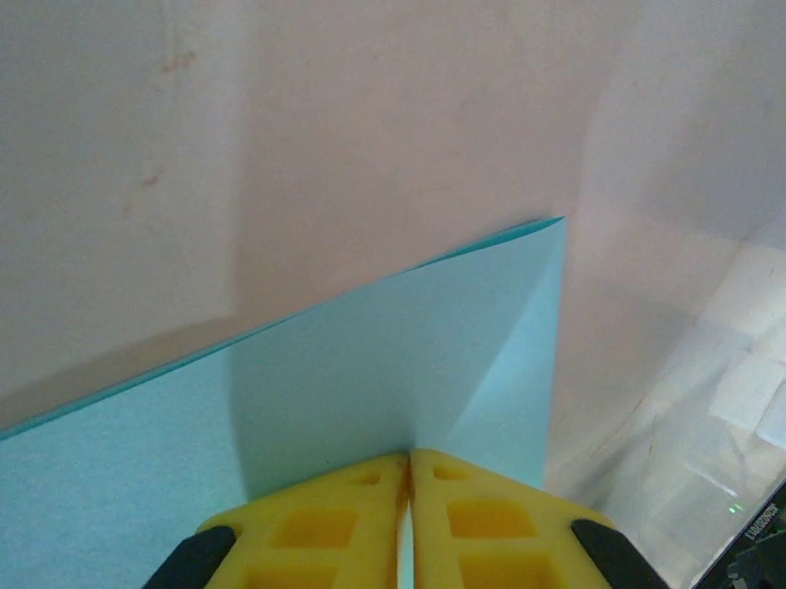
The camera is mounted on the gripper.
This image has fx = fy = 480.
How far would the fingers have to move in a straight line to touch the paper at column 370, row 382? 25mm
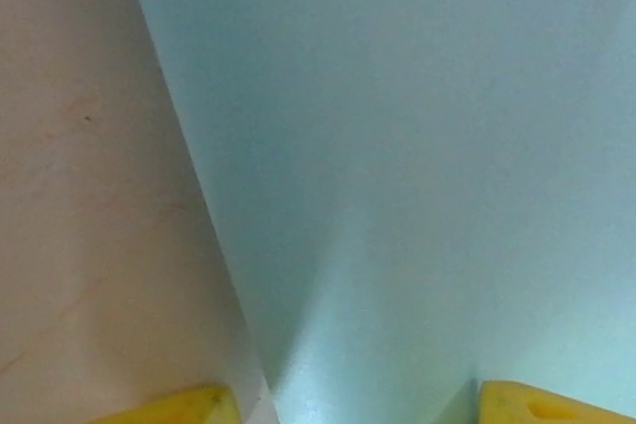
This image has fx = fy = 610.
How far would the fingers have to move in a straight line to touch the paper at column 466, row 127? 47mm
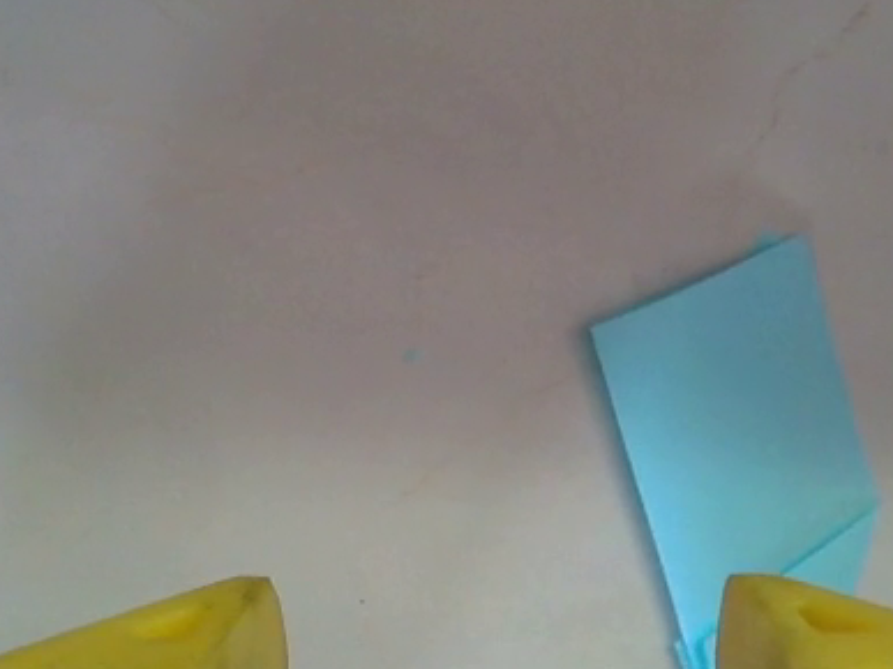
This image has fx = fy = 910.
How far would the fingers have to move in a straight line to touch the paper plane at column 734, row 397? 215mm
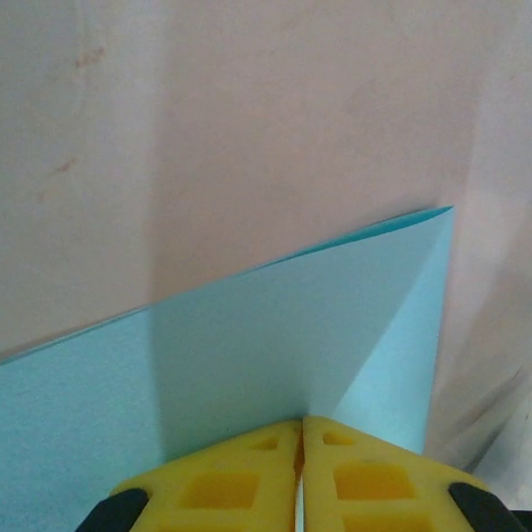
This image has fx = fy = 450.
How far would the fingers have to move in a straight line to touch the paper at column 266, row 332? 30mm
